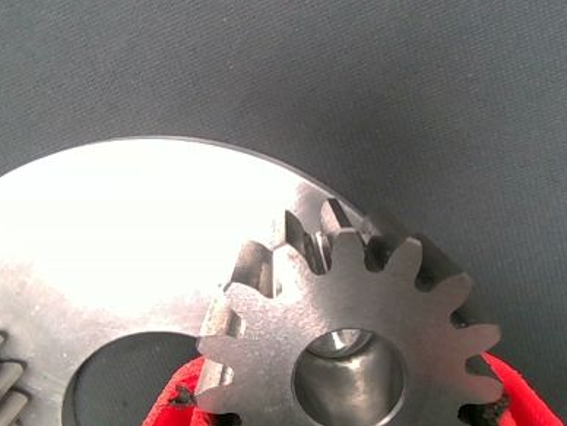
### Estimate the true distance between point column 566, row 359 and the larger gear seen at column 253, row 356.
102 mm.

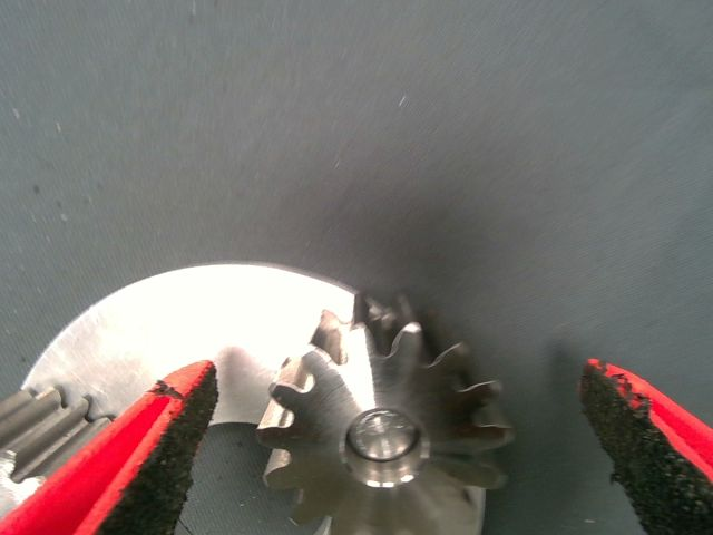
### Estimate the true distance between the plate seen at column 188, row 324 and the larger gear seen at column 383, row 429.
61 mm.

